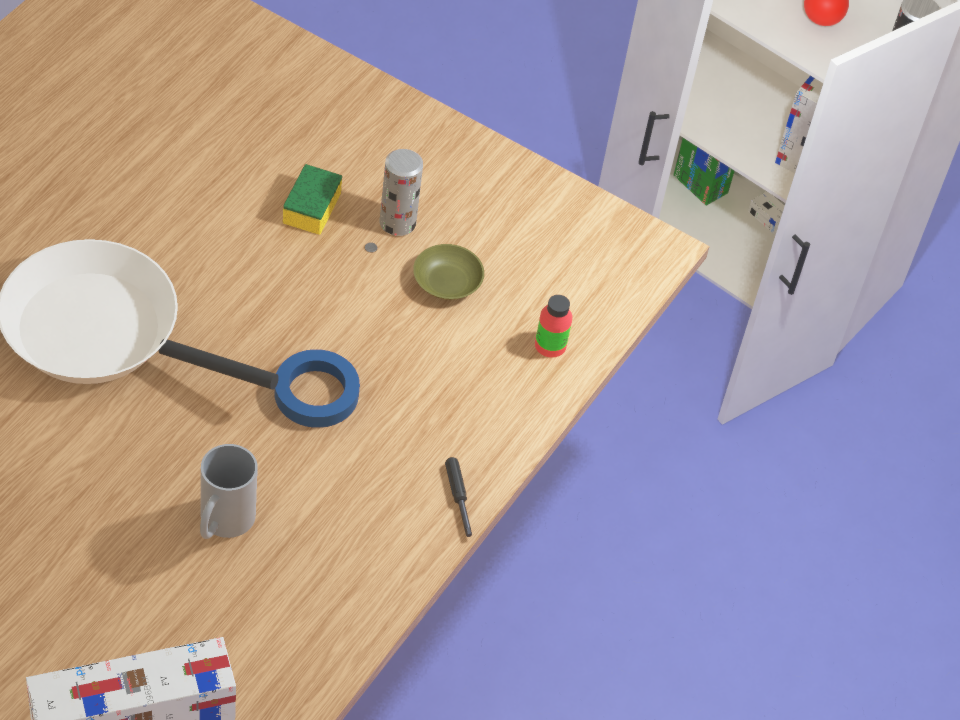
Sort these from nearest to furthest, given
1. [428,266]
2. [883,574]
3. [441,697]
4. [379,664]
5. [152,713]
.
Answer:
[152,713], [379,664], [428,266], [441,697], [883,574]

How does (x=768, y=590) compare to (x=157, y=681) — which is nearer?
(x=157, y=681)

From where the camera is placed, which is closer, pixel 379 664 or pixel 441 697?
pixel 379 664

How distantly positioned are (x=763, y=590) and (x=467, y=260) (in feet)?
3.19

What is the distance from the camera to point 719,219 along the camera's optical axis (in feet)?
14.02

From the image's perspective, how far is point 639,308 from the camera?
3129 mm

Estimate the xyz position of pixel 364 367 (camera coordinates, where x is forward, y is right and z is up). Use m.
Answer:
(3.015, -0.158, -0.010)

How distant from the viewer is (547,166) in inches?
129.09

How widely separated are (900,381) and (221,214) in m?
1.49

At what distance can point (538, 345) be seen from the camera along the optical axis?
10.017 feet

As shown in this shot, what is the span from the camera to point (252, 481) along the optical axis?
275.5 centimetres

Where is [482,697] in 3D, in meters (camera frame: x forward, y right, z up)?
(3.586, 0.004, -0.549)

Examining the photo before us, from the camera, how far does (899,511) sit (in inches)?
153.51

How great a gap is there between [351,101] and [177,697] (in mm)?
1135

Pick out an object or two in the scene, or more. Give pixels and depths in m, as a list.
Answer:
- bowl (448, 271): 3.129 m
- can (401, 192): 3.087 m

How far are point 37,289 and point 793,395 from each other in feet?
5.11

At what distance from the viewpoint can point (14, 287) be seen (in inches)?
117.98

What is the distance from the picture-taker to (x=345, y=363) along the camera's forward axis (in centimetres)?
298.5
